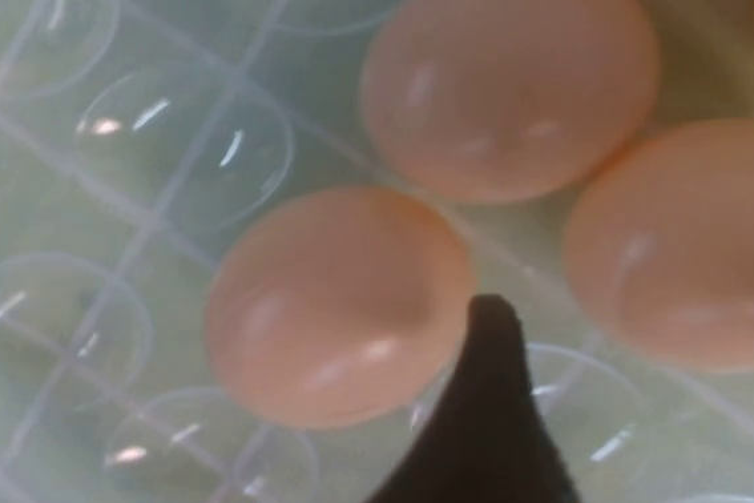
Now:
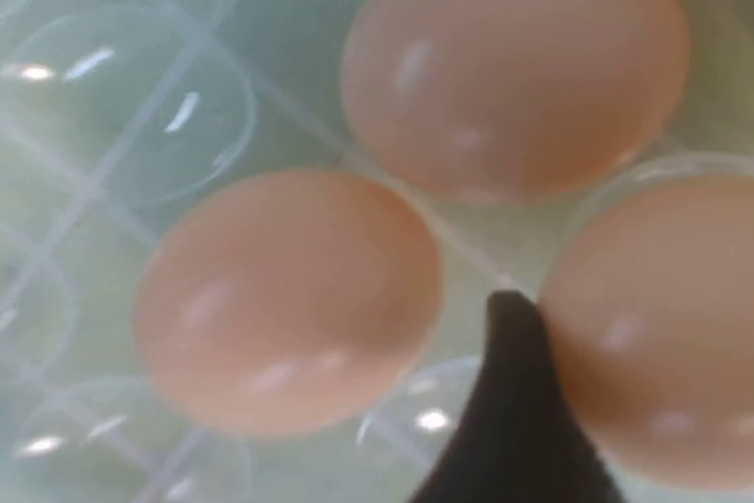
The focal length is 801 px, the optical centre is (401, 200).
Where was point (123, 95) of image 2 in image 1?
[176, 138]
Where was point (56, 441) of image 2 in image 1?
[140, 451]
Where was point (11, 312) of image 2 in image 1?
[94, 338]
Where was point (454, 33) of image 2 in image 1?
[453, 56]
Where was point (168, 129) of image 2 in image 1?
[221, 164]
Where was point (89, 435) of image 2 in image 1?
[170, 443]
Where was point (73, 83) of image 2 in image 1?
[139, 131]
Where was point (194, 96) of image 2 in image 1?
[240, 133]
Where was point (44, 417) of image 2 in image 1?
[129, 430]
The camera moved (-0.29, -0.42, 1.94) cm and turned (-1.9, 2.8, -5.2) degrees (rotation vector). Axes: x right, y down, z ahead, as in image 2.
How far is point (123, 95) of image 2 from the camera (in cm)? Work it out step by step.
Match in image 1: (176, 138)
Lens distortion: small
Corrected for the turn = (176, 138) rotated by (1.9, -2.8, 5.2) degrees = (140, 88)
Parallax in x = 140 - 123 = 17 px
Pixels from centre = 140 - 401 = -261 px
Depth = (focal length * move right - pixels from centre * move ahead) / parallax = (801 * (-0.29) - (-261) * 1.94) / 17 = (-232.29 - (-506.34)) / 17 = 274.05 / 17 = 16.1 cm
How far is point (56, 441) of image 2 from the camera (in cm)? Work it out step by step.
Match in image 1: (140, 451)
Lens distortion: small
Corrected for the turn = (140, 451) rotated by (1.9, -2.8, 5.2) degrees = (78, 400)
Parallax in y = 400 - 441 = -41 px
Pixels from centre = 400 - 200 = 200 px
Depth = (focal length * move down - pixels from centre * move ahead) / parallax = (801 * (-0.42) - 200 * 1.94) / (-41) = (-336.42 - 388) / (-41) = -724.42 / (-41) = 17.7 cm
